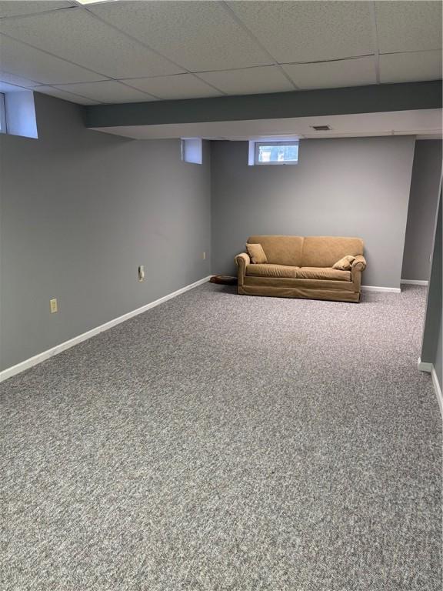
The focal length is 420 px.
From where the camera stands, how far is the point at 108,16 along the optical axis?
1.81 metres

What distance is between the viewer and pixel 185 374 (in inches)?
131

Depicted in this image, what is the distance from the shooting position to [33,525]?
1.83 m

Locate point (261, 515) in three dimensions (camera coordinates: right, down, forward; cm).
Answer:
(18, 100, 190)

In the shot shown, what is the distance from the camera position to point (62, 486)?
2074 millimetres

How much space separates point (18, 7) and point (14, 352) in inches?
96.5

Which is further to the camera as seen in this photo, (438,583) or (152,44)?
(152,44)

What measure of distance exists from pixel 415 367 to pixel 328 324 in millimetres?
1276

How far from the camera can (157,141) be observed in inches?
199

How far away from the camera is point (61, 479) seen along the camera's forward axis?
2.12 meters

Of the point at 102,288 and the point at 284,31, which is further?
the point at 102,288

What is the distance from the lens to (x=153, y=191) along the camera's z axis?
511 cm

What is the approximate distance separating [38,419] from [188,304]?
2.92m

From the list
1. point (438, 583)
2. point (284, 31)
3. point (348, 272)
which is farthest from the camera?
point (348, 272)

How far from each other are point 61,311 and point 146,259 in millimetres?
1512

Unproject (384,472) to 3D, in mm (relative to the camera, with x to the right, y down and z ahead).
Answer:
(854, 926, 2174)

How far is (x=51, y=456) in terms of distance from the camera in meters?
2.31

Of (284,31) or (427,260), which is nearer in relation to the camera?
(284,31)

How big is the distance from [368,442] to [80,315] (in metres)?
2.85

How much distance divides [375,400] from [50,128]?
3342 mm

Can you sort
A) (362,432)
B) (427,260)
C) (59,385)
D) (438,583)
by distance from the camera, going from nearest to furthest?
(438,583), (362,432), (59,385), (427,260)

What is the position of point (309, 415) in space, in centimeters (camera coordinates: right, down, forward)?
(58, 79, 274)

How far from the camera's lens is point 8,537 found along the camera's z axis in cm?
177
